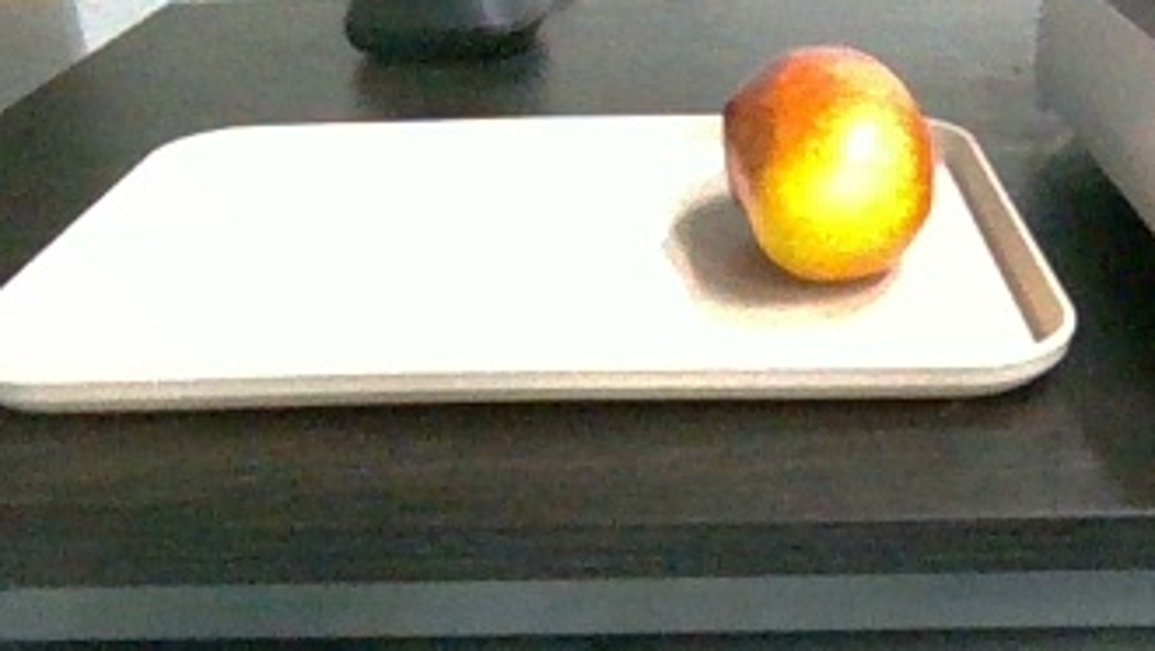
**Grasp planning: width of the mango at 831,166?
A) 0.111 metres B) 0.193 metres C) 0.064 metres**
C

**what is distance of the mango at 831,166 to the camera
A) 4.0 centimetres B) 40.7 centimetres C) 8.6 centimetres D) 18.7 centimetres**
B

